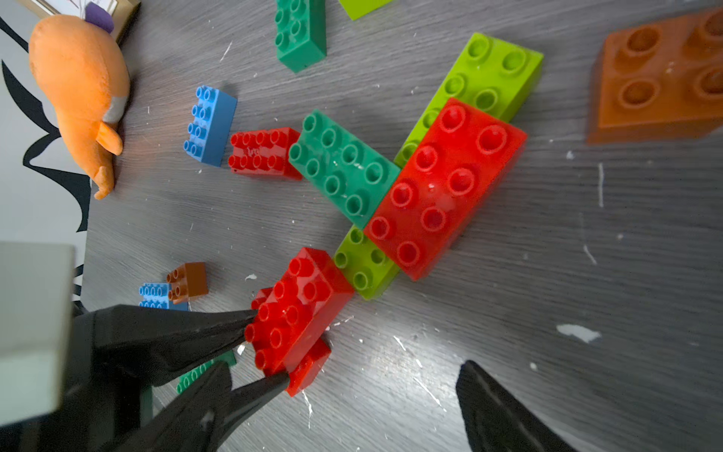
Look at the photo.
### How wide should I open the fingers to get around the loose blue brick at <209, 125>, in metres? Tell me briefly.
About 0.038 metres, judging by the image.

### Ranking the loose blue brick at <209, 125> and the plush whale by distance from the camera, which comes out farther? Tell me briefly.
My answer is the plush whale.

### How far away from the viewer does the dark green brick at <344, 165> sit, in metres? Tell me briefly.
About 0.130 metres.

